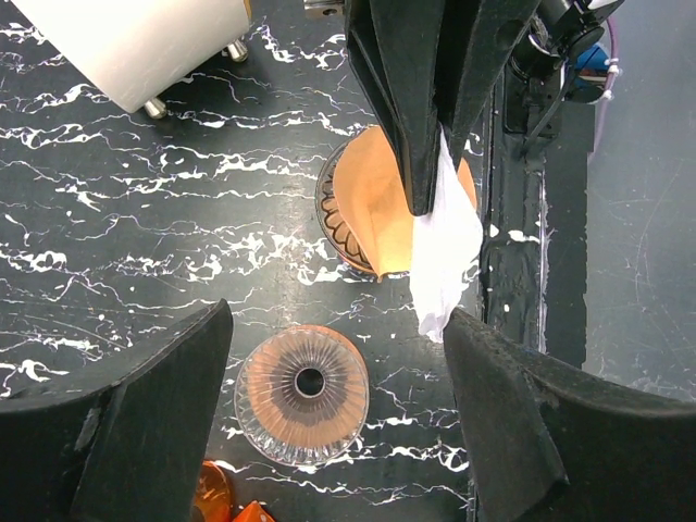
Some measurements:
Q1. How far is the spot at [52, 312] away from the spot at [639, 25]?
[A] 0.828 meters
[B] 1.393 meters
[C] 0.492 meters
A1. A

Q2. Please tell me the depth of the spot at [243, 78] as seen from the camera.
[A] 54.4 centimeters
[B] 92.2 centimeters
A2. A

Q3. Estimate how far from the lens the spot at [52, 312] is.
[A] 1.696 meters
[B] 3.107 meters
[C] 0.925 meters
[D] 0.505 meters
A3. D

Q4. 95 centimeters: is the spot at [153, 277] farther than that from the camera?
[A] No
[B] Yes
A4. A

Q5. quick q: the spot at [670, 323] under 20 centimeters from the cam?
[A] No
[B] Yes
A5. A

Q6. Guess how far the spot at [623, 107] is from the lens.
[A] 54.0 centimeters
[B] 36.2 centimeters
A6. A

